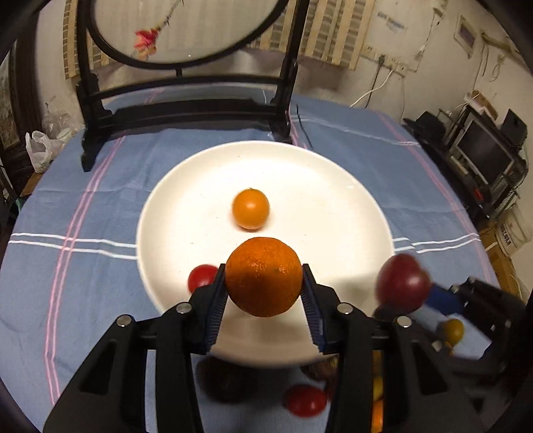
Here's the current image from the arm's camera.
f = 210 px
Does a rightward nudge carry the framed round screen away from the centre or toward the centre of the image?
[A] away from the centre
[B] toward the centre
[B] toward the centre
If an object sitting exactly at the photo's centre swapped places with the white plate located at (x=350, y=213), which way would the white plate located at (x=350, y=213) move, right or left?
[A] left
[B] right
[A] left
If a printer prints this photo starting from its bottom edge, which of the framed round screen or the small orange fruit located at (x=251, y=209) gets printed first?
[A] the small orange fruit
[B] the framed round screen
[A] the small orange fruit
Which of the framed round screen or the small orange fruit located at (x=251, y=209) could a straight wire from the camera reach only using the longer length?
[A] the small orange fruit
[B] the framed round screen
[B] the framed round screen
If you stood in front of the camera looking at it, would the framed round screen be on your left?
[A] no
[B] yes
[A] no
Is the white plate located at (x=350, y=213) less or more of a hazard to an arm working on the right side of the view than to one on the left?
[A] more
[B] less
[A] more
